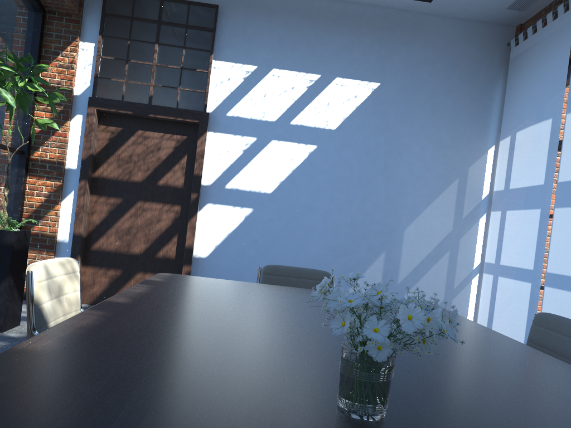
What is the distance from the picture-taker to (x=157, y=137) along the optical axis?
5923 mm

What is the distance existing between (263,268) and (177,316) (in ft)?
5.41

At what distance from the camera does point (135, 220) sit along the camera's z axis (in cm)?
593

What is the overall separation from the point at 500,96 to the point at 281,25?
9.27ft

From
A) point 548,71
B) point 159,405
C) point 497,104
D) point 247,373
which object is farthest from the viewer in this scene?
point 497,104

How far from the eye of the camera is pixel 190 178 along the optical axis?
596 cm

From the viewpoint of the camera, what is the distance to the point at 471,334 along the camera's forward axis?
2.25 meters

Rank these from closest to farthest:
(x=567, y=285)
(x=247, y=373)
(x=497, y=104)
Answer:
(x=247, y=373), (x=567, y=285), (x=497, y=104)

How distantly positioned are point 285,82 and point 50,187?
9.93ft

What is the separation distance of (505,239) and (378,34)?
2863mm

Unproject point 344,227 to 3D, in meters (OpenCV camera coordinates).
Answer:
(0.72, -0.08, 6.03)

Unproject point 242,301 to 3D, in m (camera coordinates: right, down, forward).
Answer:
(-0.21, 0.33, 2.40)

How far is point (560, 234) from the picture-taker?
460 cm

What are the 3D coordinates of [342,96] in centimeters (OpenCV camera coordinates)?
(69, -166, 599)

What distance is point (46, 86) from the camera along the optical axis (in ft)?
18.8

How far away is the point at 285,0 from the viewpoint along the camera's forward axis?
5930 mm

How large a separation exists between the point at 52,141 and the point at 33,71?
154 centimetres

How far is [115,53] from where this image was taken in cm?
578

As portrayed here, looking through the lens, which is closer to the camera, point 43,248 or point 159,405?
point 159,405

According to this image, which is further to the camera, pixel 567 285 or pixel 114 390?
pixel 567 285

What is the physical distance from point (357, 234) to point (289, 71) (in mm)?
2138

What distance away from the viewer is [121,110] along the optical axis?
18.9ft

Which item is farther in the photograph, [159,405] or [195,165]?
[195,165]
